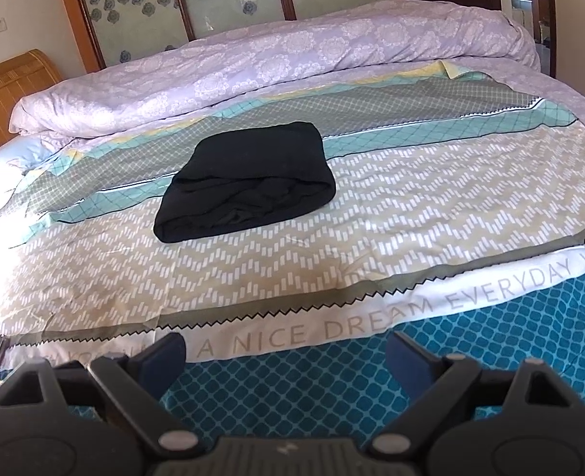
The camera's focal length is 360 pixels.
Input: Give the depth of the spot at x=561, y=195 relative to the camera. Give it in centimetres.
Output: 33.9cm
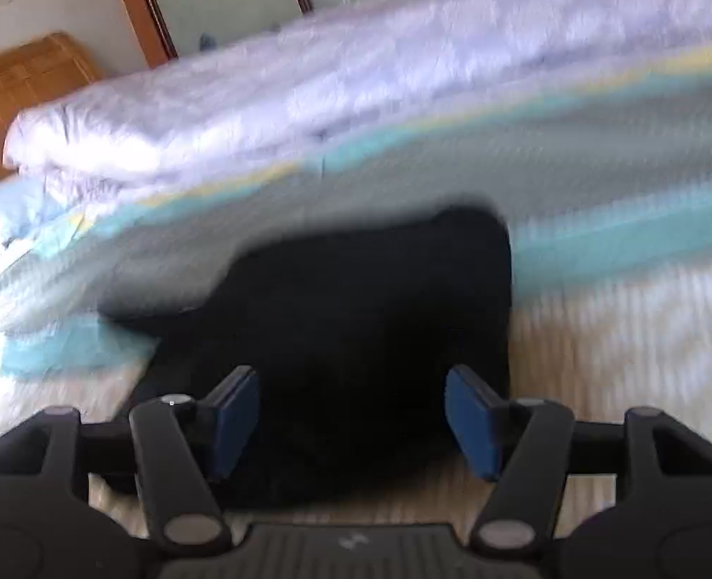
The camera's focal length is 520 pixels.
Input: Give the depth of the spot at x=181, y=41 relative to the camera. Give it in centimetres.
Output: 203.1cm
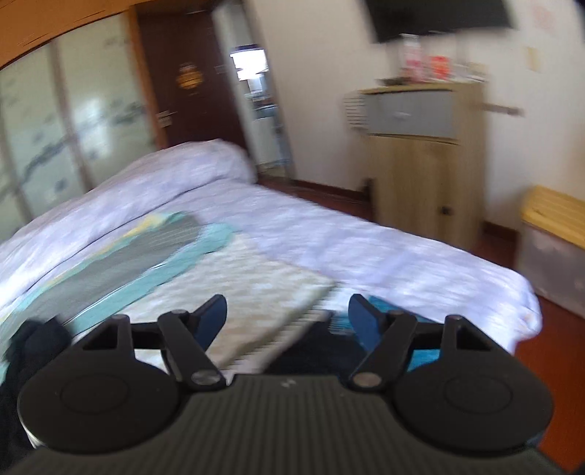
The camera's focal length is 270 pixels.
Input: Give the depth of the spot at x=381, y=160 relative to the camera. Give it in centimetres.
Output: 99.7cm
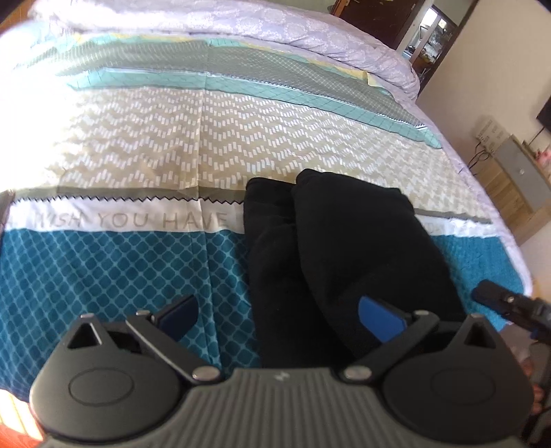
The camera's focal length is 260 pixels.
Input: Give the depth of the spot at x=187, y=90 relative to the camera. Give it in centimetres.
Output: 36.9cm
